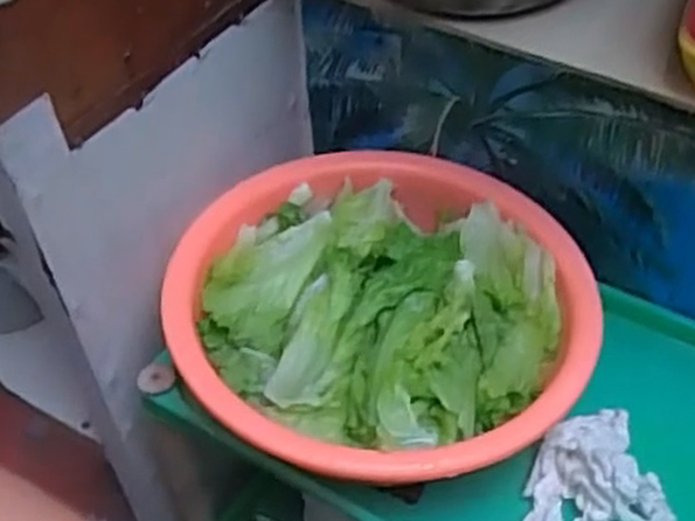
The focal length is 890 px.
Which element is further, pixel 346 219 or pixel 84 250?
pixel 346 219

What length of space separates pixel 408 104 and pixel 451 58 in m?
0.076

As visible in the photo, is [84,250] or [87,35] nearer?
[87,35]

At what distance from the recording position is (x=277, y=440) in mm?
591

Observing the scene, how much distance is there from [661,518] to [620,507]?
1.27 inches

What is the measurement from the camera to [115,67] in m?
0.618

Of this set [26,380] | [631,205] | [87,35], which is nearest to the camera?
[87,35]

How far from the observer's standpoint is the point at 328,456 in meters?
0.578

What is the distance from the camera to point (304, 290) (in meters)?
0.711

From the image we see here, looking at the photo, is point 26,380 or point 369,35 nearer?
point 369,35

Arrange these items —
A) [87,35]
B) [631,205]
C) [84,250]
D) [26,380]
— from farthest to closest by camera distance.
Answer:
1. [26,380]
2. [631,205]
3. [84,250]
4. [87,35]

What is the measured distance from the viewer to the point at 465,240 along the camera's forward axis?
755 mm

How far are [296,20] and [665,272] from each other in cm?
39.4

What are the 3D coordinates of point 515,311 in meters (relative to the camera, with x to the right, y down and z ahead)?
(0.133, 0.040, 0.700)

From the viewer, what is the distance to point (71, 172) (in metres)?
0.616

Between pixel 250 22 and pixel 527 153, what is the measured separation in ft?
0.833

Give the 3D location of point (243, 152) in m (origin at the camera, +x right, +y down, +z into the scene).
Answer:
(-0.095, -0.098, 0.818)

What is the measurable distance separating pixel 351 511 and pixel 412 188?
291 millimetres

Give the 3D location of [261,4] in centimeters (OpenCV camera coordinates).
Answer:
(-7.0, -20.9, 73.7)

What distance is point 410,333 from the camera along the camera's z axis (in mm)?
676

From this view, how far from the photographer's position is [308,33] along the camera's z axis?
0.790m

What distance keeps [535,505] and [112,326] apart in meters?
0.360

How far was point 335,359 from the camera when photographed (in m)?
0.668
